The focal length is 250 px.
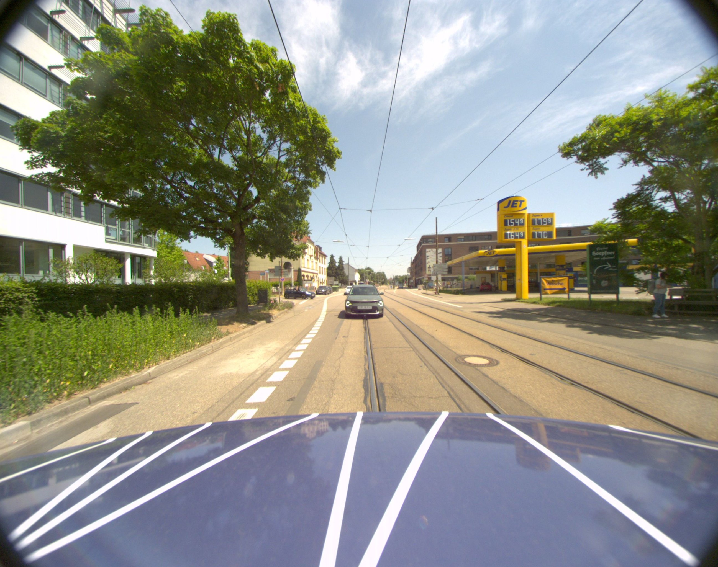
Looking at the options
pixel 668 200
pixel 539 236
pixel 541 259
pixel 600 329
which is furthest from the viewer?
pixel 541 259

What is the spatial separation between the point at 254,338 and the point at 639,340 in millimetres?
11442

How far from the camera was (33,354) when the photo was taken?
11.9 feet

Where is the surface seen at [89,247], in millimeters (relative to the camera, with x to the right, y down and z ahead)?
(-16702, -2428, 15565)

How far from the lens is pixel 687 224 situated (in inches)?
488

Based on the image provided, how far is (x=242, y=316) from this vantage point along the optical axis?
11.2m

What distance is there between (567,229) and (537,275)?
1463 inches

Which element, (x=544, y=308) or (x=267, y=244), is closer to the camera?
(x=267, y=244)

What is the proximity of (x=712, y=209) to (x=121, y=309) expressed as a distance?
22769 mm

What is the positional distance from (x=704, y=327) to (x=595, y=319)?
2.69m

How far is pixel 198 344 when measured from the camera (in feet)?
22.1

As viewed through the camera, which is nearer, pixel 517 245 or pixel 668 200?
pixel 668 200

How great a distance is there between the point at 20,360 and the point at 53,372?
1.38 feet

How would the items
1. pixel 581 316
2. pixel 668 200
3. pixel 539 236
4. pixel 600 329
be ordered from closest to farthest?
pixel 600 329 < pixel 581 316 < pixel 668 200 < pixel 539 236

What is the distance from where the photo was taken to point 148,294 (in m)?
10.4

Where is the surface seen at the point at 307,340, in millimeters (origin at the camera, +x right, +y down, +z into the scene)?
(-1644, 1670, 7853)

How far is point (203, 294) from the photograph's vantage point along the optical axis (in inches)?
543

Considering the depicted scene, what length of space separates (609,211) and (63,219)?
30356mm

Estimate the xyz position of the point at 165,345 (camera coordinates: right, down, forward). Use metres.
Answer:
(-4.43, 1.35, 5.72)

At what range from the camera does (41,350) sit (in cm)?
340

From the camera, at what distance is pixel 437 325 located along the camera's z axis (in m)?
9.90

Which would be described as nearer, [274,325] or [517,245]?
[274,325]

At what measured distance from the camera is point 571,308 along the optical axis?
13.7 metres
